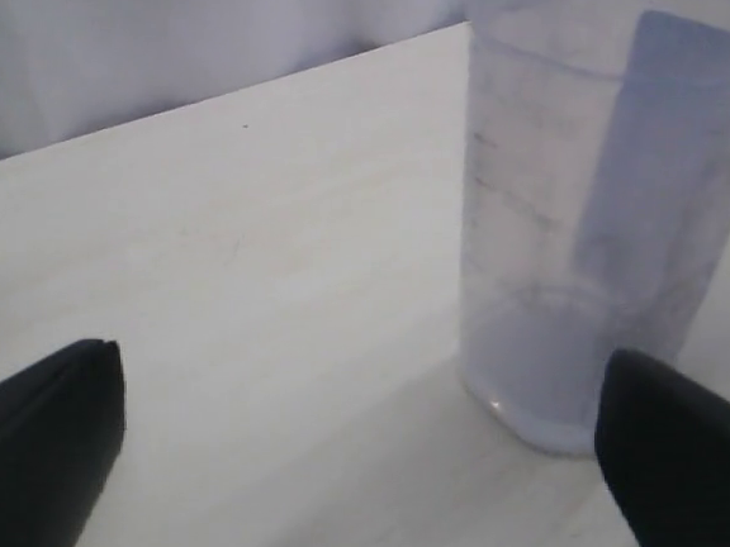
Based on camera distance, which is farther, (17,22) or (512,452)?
(17,22)

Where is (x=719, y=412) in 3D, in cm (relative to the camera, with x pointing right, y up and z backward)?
(5.2, -2.0, -9.2)

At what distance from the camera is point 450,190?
32.7cm

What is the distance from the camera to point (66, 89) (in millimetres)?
396

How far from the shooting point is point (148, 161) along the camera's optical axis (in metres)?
0.382

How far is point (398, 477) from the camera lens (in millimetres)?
199

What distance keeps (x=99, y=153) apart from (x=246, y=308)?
0.639 ft

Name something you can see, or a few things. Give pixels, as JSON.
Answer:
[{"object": "clear container", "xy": [588, 229]}]

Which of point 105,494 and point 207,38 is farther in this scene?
point 207,38

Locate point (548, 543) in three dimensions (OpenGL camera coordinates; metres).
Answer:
(0.051, -0.075, -0.178)

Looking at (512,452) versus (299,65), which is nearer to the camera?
(512,452)

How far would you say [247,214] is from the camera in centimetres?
32.6

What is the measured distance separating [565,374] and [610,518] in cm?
4.2

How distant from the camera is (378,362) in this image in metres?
0.237

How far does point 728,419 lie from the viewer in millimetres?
90

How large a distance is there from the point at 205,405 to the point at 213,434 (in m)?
0.014

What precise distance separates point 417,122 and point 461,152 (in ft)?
0.166

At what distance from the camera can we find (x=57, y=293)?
28.7 centimetres
